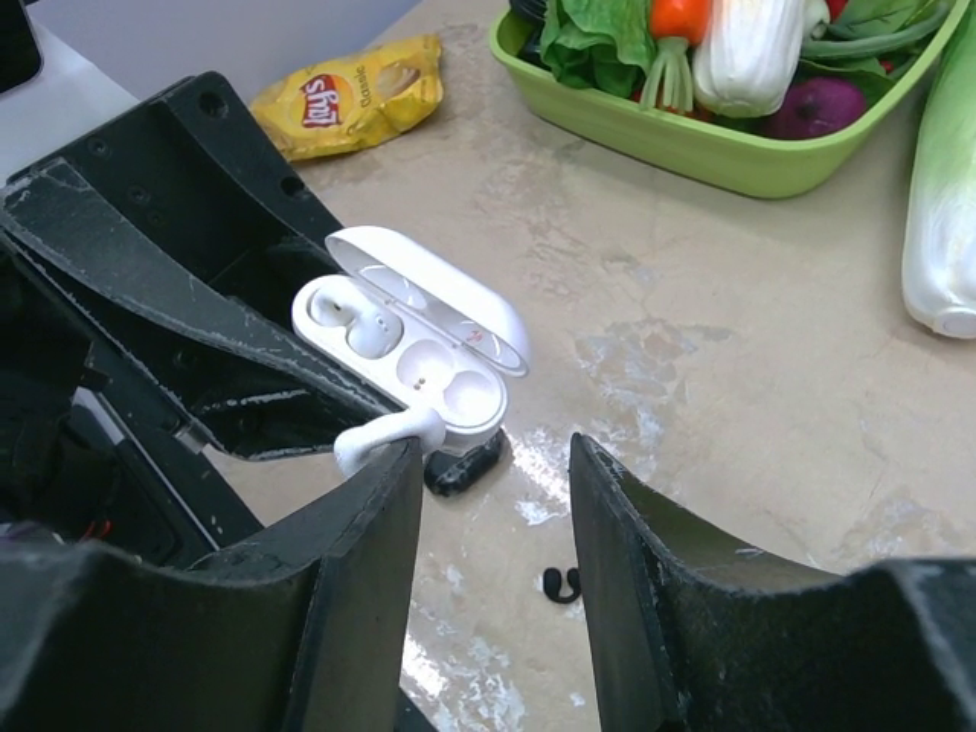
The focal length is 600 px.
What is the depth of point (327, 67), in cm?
68.0
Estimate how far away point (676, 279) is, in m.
0.476
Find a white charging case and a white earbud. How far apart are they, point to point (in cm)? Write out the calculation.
White charging case: pixel (465, 339), depth ≈ 16.2 cm
White earbud: pixel (374, 328), depth ≈ 15.8 cm
Difference in the image plane ≈ 2.4 cm
Depth difference = 16.2 - 15.8 = 0.4 cm
Distance = √(difference in the image plane² + depth difference²) = √(2.4² + 0.4²) = 2.4 cm
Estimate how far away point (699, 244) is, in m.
0.487
